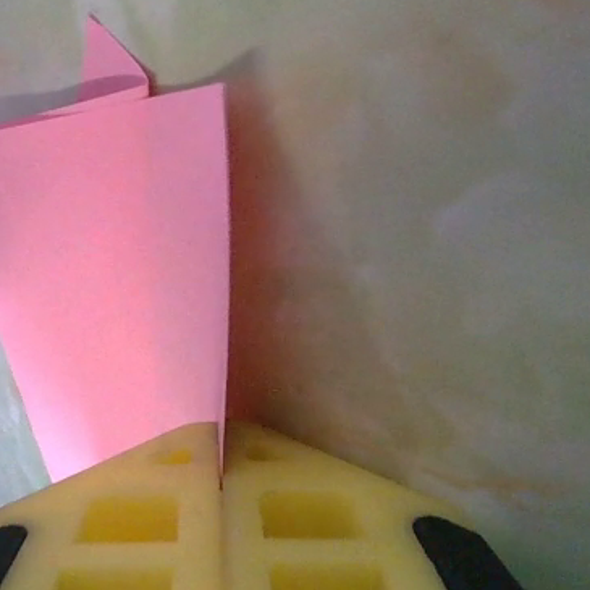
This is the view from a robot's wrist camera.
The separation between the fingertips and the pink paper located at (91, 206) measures 4.4cm.
